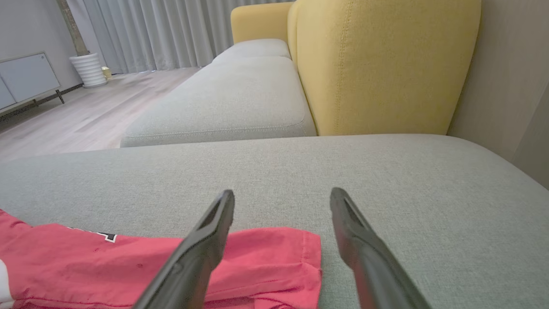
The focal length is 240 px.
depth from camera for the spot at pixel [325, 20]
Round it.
58 centimeters from the camera.
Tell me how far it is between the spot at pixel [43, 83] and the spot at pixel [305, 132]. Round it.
286 centimeters or so.
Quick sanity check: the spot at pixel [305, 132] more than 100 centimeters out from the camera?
No.
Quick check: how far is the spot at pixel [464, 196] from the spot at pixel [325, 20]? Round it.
It comes to 49 centimeters.
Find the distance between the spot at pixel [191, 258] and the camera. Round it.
The camera is 7 centimeters from the spot at pixel [191, 258].
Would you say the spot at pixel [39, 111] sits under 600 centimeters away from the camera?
Yes.
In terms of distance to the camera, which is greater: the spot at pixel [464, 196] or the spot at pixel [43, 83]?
the spot at pixel [43, 83]
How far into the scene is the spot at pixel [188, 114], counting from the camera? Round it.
Roughly 70 centimeters from the viewpoint.
